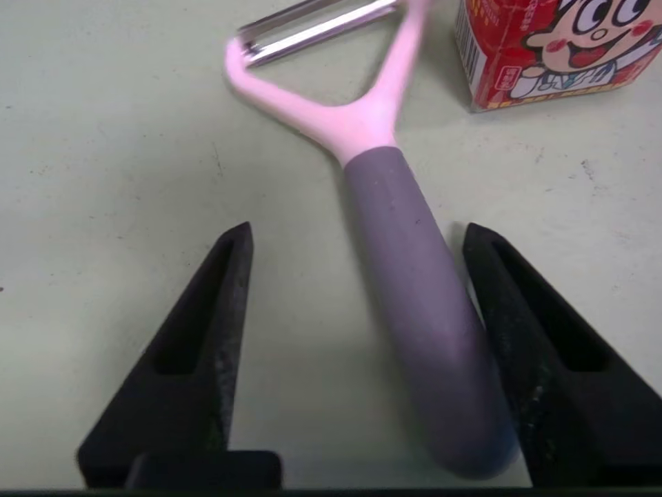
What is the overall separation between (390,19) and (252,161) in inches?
2.60

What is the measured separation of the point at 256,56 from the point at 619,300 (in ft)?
0.429

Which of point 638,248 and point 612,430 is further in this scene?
point 638,248

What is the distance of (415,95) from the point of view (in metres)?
0.140

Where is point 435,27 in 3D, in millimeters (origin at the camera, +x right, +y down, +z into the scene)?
(34, -72, 145)

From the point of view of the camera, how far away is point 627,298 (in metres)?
0.123

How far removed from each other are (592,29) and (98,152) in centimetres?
14.6

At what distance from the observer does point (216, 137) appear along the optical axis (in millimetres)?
143

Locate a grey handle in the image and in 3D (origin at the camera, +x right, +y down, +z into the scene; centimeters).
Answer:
(404, 262), at (1.8, 0.4, 11.3)

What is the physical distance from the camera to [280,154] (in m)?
0.140

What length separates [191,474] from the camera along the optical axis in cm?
6.2

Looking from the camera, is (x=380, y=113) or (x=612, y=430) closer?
(x=612, y=430)

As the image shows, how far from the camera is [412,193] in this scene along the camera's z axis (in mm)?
119

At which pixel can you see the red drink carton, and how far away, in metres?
(563,48), 0.110 metres

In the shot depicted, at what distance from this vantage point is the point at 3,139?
149mm

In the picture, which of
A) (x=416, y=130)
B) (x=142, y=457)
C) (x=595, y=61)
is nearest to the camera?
(x=142, y=457)

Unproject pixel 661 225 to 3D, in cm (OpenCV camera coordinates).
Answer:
(9.3, -0.6, 12.6)

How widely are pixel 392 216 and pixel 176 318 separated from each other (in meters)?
0.058

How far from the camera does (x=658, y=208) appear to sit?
0.417 feet
